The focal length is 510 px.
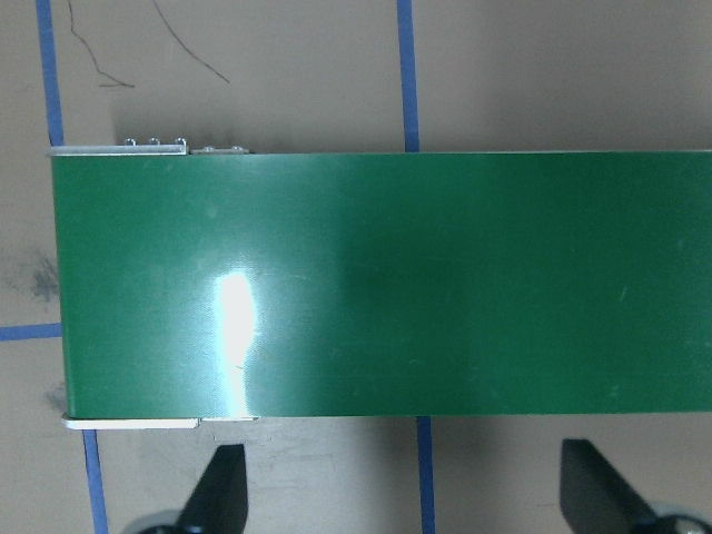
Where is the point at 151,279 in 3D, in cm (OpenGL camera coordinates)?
(-12.1, -0.8, -29.9)

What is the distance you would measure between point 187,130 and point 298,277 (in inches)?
5.58

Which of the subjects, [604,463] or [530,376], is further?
[530,376]

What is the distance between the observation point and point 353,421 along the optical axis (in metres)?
0.375

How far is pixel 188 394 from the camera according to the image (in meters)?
0.303

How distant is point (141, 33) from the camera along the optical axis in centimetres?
35.0

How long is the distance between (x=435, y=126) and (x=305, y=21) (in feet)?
0.372

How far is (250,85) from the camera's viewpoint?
0.353m

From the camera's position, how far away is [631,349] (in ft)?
1.004

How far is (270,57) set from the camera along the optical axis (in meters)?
0.352

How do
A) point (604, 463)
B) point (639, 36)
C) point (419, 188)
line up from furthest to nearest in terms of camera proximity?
1. point (639, 36)
2. point (419, 188)
3. point (604, 463)

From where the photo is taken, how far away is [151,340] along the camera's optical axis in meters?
0.301

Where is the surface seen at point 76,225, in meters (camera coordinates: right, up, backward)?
(-0.163, 0.023, -0.294)

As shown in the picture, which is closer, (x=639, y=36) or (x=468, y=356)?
(x=468, y=356)

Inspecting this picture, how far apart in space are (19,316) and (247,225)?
20.1 cm

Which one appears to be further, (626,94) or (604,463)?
(626,94)

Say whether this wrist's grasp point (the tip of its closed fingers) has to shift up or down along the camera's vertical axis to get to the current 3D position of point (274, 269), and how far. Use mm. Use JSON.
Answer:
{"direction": "up", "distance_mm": 56}

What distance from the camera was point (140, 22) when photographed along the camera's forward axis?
1.147ft

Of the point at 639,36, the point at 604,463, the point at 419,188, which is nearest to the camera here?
the point at 604,463

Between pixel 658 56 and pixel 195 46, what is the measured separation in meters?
0.318

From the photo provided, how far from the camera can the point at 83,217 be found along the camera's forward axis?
0.293 metres

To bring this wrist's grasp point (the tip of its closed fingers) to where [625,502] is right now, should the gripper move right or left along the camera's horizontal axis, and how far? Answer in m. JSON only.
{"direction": "right", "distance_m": 0.046}

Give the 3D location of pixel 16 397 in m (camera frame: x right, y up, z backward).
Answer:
(-0.251, -0.096, -0.373)

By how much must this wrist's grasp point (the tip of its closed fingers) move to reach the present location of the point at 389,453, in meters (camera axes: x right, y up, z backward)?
(0.009, -0.079, -0.217)

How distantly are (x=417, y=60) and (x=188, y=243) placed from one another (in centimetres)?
19.6

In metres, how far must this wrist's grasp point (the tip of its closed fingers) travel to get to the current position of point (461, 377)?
0.152

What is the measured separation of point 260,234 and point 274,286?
3.1cm
